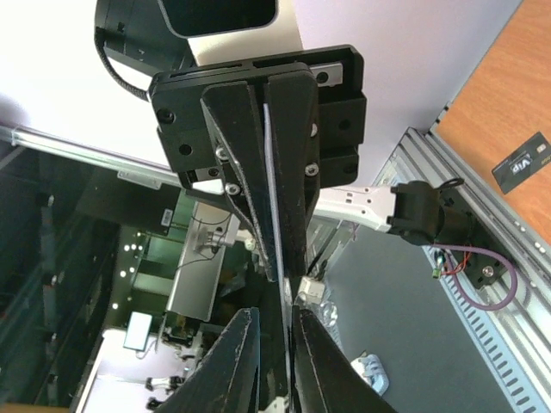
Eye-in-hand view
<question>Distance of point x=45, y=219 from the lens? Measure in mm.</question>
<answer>Approximately 3839 mm.</answer>
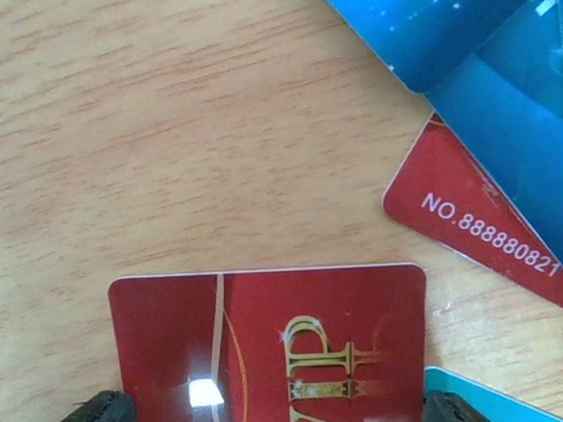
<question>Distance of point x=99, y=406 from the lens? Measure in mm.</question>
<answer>Approximately 83 mm.</answer>
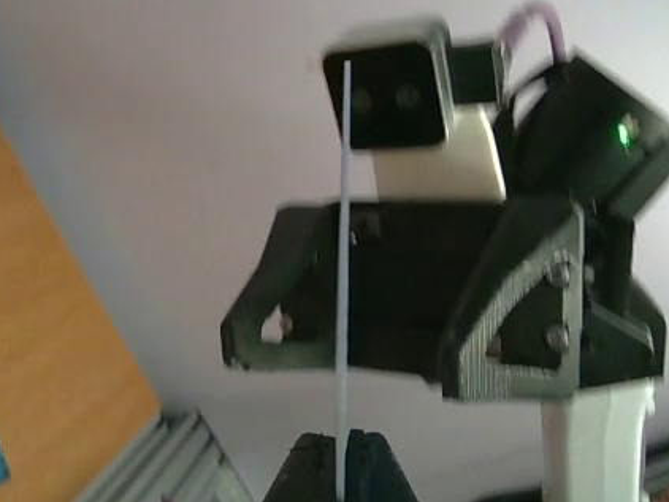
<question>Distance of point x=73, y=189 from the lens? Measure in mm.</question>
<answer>Approximately 757 mm.</answer>
